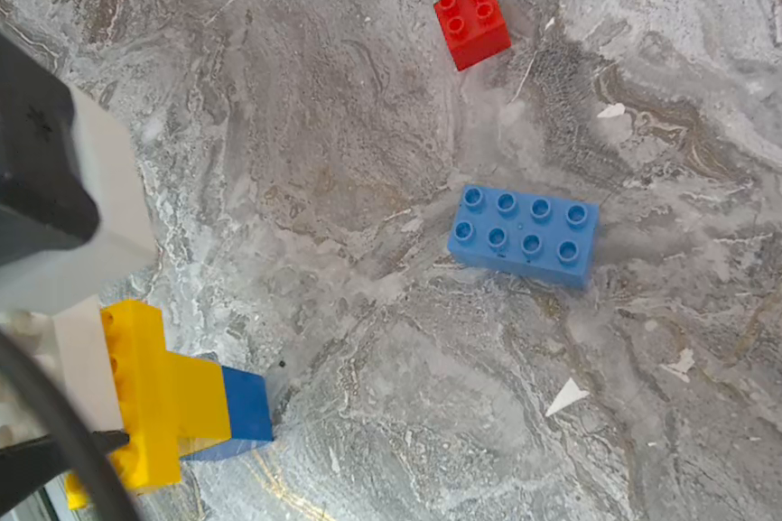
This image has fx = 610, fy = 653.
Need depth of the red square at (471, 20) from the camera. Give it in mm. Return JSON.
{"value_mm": 324}

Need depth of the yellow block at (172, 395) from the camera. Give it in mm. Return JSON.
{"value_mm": 234}

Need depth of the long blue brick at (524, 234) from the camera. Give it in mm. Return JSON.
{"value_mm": 274}

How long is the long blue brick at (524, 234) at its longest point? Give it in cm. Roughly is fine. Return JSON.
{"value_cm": 7}

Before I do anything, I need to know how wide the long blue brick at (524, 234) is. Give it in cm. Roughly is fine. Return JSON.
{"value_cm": 4}

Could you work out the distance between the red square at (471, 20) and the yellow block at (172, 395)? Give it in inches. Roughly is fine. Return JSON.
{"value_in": 9}

